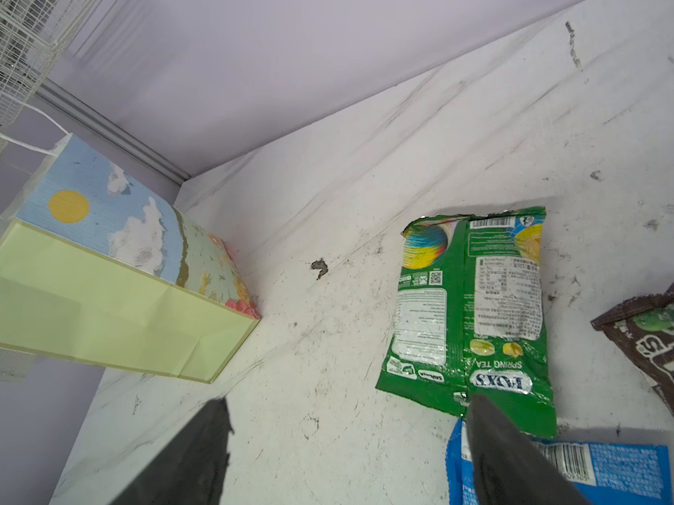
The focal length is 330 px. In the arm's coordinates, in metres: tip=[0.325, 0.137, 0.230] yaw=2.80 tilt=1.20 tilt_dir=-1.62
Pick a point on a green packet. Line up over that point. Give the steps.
Green packet: pixel (466, 348)
Going straight down, the gripper lands at: (514, 452)
Offset right in the picture ≈ -0.010 m
Offset up in the picture ≈ 0.063 m
Picture right, in the arm's axes = (cos(yaw), sin(yaw)) = (cos(2.80), sin(2.80)) = (-0.942, 0.335)
Picture up, in the arm's axes = (-sin(yaw), cos(yaw)) = (-0.335, -0.942)
Move = offset right · picture right + offset up · picture up = -0.010 · (-0.942, 0.335) + 0.063 · (-0.335, -0.942) = (-0.012, -0.063) m
New position = tip + move = (0.325, 0.137) + (-0.012, -0.063) = (0.313, 0.074) m
Length of the move = √((-0.012)² + (-0.063)²) = 0.064 m
Lined up to begin with (within 0.02 m)? 0.064 ≥ 0.02, so no
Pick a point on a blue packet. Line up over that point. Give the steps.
Blue packet: pixel (618, 475)
Going straight down, the gripper lands at: (514, 452)
Offset right in the picture ≈ 0.057 m
Offset up in the picture ≈ -0.014 m
Picture right, in the arm's axes = (cos(yaw), sin(yaw)) = (cos(2.80), sin(2.80)) = (-0.942, 0.335)
Picture up, in the arm's axes = (-sin(yaw), cos(yaw)) = (-0.335, -0.942)
Move = offset right · picture right + offset up · picture up = 0.057 · (-0.942, 0.335) + (-0.014) · (-0.335, -0.942) = (-0.049, 0.032) m
New position = tip + move = (0.325, 0.137) + (-0.049, 0.032) = (0.276, 0.169) m
Length of the move = √((-0.049)² + 0.032²) = 0.059 m
Lined up to begin with (within 0.02 m)? 0.059 ≥ 0.02, so no
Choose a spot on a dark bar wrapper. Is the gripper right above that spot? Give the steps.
Dark bar wrapper: pixel (648, 334)
Going straight down, the gripper lands at: (514, 452)
Offset right in the picture ≈ 0.099 m
Offset up in the picture ≈ 0.050 m
Picture right, in the arm's axes = (cos(yaw), sin(yaw)) = (cos(2.80), sin(2.80)) = (-0.942, 0.335)
Picture up, in the arm's axes = (-sin(yaw), cos(yaw)) = (-0.335, -0.942)
Move = offset right · picture right + offset up · picture up = 0.099 · (-0.942, 0.335) + 0.050 · (-0.335, -0.942) = (-0.110, -0.014) m
New position = tip + move = (0.325, 0.137) + (-0.110, -0.014) = (0.215, 0.123) m
Length of the move = √((-0.110)² + (-0.014)²) = 0.111 m
Lined up (within 0.02 m)? 0.111 ≥ 0.02, so no
